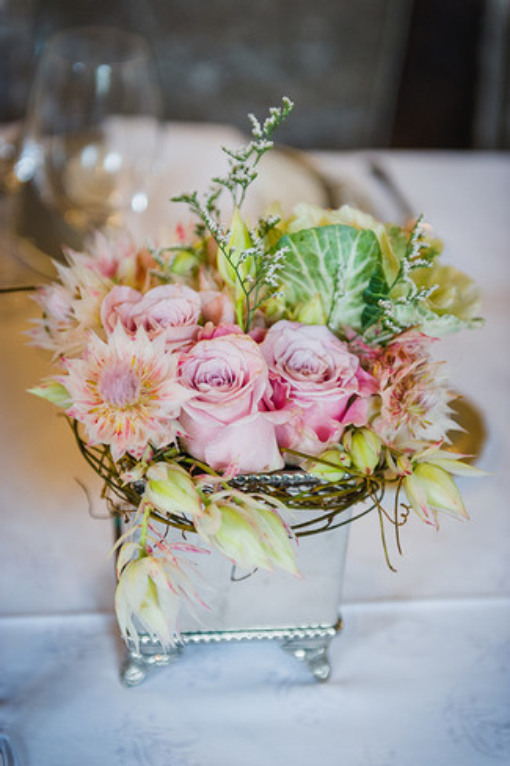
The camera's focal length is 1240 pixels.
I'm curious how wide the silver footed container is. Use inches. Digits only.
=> 4.1
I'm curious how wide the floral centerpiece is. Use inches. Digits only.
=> 7.6
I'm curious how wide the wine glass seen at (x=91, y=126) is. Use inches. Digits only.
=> 3.7
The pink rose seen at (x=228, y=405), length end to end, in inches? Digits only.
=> 2.4
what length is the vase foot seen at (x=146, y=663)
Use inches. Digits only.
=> 1.2
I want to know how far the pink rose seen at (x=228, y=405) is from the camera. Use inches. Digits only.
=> 20.4
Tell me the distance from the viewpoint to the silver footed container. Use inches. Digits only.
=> 23.3
